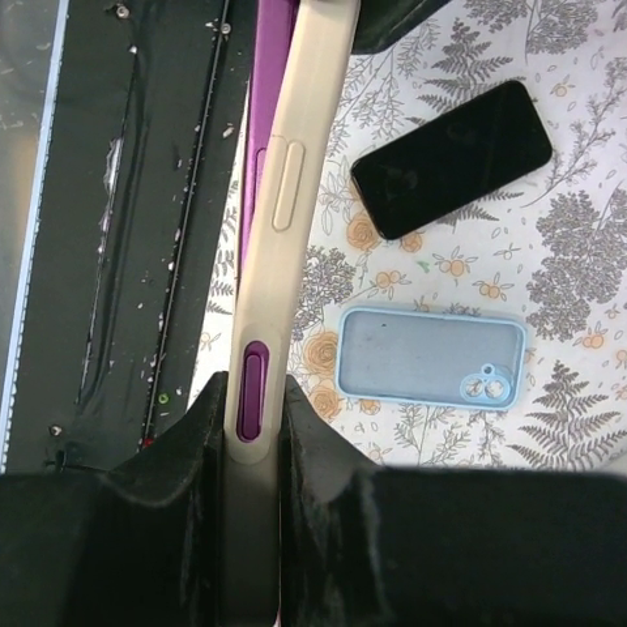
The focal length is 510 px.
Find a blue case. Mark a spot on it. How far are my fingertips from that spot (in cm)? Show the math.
Where the fingertips would meet: pixel (248, 385), depth ≈ 14.9 cm
Blue case: pixel (430, 353), depth ≈ 42.5 cm
Forward = object depth − fingertip depth = 42.5 − 14.9 = 27.6 cm
Right of the fingertips ≈ 14.8 cm
Down from the fingertips ≈ 0.9 cm
Straight-line distance = √(forward² + right² + down²) = √(27.6² + 14.8² + 0.9²) = 31.3 cm
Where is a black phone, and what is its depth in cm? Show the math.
Location: (452, 157)
Opposite edges: (364, 207), (538, 116)
Apparent size = √((538 − 364)² + (207 − 116)²) = 196 px
True size ≈ 14.9 cm
Distance = focal length × true size ÷ apparent size = 510 × 14.9 ÷ 196 = 38.8 cm
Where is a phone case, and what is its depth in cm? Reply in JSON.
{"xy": [282, 196], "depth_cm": 10.0}
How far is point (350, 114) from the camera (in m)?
0.406
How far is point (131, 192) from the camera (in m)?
0.423
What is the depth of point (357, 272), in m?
0.422
